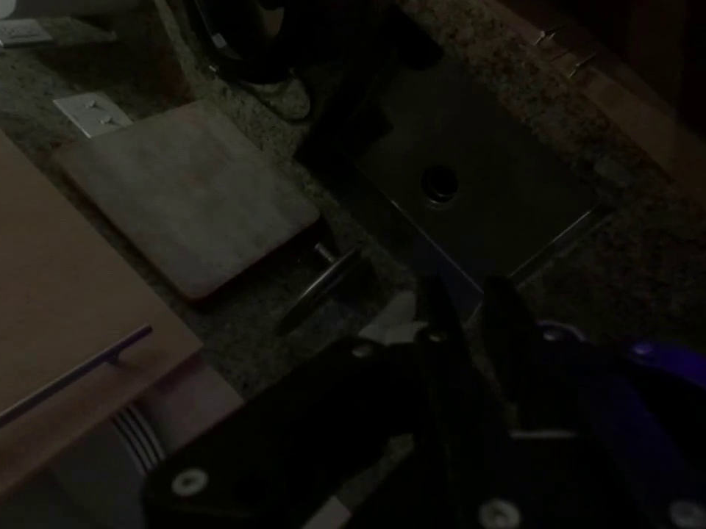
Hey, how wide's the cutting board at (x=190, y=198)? 395 millimeters
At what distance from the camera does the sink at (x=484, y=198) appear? 1148 millimeters
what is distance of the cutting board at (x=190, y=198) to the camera 1072 millimeters
